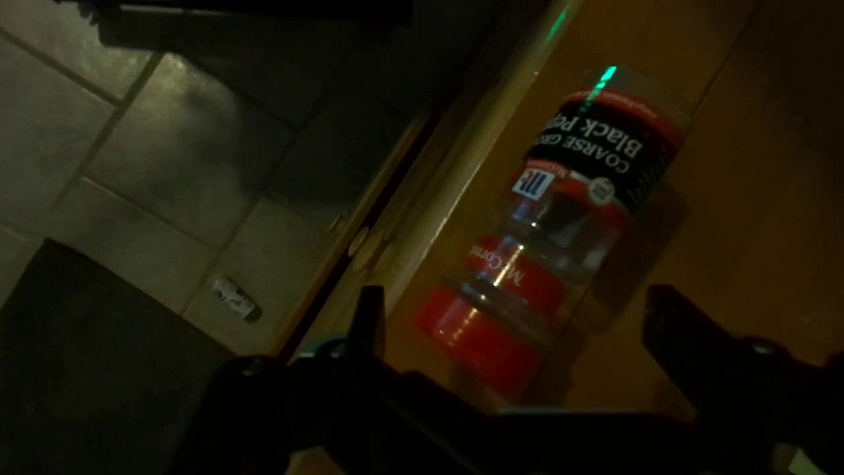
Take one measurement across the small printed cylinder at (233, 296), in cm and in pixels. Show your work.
Real size: about 11.8 cm
Edges: (215, 280), (258, 319)
Size in pixels = sqrt((258 - 215)^2 + (319 - 280)^2) = 58 px
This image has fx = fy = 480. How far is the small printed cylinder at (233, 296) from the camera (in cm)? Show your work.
Distance from the camera = focal length * real size / size in pixels = 480 * 11.8 / 58 = 97.7 cm
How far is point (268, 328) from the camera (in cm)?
103.0
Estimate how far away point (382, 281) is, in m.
0.251
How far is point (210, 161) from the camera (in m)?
0.993
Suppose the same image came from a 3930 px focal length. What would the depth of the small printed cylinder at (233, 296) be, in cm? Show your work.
Distance from the camera = focal length * real size / size in pixels = 3930 * 11.8 / 58 = 799.6 cm
